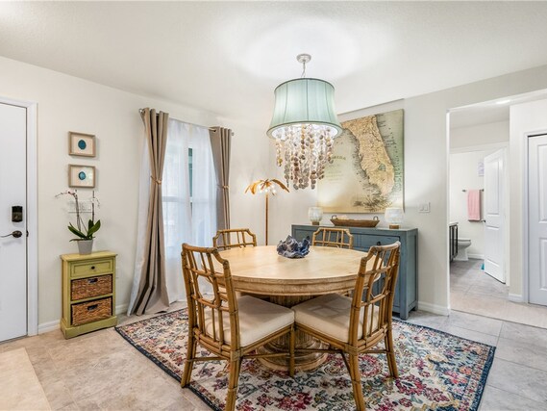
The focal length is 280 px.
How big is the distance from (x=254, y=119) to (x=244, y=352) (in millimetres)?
3384

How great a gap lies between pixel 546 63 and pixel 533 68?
0.33ft

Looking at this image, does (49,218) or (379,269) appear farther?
(49,218)

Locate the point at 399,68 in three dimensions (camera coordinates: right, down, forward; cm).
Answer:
(121, -130, 259)

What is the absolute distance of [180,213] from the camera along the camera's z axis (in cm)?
358

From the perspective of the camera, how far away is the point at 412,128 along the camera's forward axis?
3250mm

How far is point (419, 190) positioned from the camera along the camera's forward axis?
321 cm

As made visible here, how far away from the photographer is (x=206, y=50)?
2362 mm

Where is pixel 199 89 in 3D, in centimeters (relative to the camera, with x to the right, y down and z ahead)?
(-82, -131, 314)

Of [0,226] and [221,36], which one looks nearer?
[221,36]

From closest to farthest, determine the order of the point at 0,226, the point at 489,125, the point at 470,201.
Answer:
the point at 0,226, the point at 489,125, the point at 470,201

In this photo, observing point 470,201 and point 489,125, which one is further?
point 470,201

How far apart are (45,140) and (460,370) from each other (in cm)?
406

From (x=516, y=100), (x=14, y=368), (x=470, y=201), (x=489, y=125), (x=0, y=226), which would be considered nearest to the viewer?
(x=14, y=368)

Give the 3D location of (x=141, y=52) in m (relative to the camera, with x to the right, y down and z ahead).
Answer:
(-1.13, -1.31, 2.42)

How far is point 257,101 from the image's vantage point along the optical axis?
3.46 metres

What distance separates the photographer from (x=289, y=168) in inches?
96.4

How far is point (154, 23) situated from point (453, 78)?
2.81 metres

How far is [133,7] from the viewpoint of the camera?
1884mm

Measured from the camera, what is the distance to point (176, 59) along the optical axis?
2517 millimetres

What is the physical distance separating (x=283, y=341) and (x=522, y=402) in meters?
1.50

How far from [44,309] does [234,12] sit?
10.2 ft

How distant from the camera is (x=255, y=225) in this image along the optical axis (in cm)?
454
